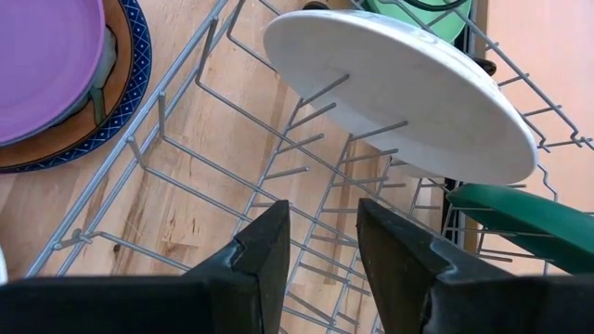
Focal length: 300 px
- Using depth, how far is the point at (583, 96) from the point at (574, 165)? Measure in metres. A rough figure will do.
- 0.19 metres
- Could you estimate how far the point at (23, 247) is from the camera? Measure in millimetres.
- 261 millimetres
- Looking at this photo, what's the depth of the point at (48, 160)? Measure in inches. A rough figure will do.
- 10 inches
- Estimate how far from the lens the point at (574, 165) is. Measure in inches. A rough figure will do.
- 27 inches
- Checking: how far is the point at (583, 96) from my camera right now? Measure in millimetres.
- 731 millimetres
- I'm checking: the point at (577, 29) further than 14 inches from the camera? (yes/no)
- Yes
